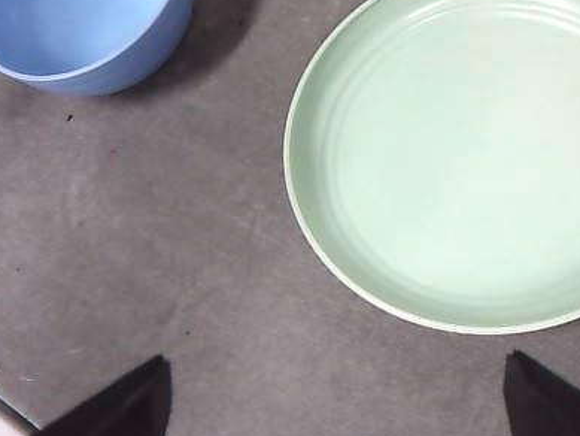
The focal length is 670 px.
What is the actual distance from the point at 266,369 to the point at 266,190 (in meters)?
0.098

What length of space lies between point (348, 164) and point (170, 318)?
0.125 metres

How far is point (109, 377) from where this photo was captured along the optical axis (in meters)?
0.363

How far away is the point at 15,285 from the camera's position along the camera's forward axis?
1.323 feet

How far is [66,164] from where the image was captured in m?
0.425

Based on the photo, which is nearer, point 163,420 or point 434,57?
point 163,420

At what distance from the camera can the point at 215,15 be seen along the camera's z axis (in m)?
0.431

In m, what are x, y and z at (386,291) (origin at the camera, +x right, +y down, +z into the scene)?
(0.046, 0.035, 0.319)

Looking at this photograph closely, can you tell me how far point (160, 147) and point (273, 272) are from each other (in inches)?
4.37

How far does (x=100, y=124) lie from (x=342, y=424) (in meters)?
0.238

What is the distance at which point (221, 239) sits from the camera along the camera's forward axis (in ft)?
1.220

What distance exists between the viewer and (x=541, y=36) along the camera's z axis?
0.350m

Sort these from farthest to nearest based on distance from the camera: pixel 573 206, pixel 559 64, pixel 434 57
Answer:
pixel 434 57
pixel 559 64
pixel 573 206

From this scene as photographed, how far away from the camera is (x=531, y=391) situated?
103 millimetres

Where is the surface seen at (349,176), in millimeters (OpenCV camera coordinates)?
(32, -22, 356)

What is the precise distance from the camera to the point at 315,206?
346 millimetres

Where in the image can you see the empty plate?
[500,138]

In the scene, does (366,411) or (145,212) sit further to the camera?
(145,212)
